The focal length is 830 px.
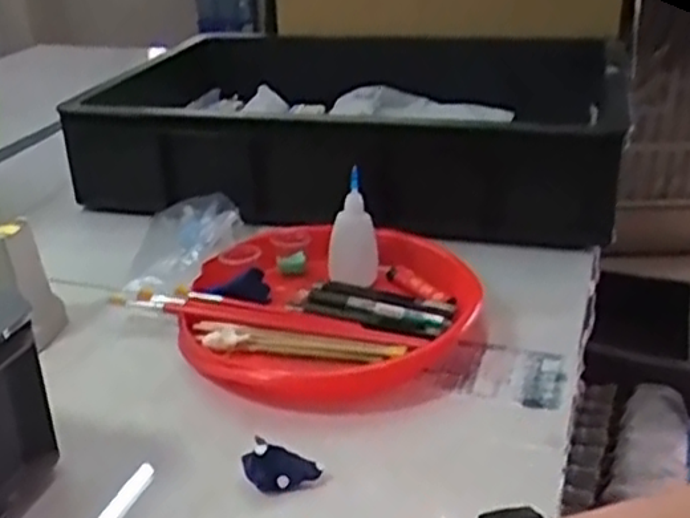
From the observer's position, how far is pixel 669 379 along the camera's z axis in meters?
0.879

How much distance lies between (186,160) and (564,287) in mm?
399

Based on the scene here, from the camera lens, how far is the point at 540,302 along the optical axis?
2.401 ft

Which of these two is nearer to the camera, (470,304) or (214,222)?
(470,304)

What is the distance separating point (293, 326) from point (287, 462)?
0.167 meters

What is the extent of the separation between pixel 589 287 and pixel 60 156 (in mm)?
611

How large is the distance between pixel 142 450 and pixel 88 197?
0.453 m

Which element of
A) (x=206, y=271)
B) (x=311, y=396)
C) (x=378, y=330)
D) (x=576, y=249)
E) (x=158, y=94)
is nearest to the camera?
(x=311, y=396)

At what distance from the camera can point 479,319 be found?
0.675m

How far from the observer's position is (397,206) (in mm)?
896

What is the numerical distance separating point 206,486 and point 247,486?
26 mm

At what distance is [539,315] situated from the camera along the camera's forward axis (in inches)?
28.14

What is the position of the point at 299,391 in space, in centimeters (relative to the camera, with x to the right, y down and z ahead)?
(-3.2, 9.3, 58.1)

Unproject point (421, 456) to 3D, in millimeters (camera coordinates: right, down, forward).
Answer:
(50, 129, 546)

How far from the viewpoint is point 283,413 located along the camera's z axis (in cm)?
57.4

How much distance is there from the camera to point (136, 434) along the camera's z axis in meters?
0.552

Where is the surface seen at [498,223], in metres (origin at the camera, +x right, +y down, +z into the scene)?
(0.153, -0.035, 0.837)

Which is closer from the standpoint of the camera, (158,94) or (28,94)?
(158,94)

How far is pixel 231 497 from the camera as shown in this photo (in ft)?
1.657

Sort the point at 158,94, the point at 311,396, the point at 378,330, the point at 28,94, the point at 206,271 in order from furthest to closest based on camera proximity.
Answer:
the point at 28,94
the point at 158,94
the point at 206,271
the point at 378,330
the point at 311,396

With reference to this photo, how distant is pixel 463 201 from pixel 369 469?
0.392 m

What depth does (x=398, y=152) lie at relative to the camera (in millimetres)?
868

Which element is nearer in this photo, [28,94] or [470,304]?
[470,304]
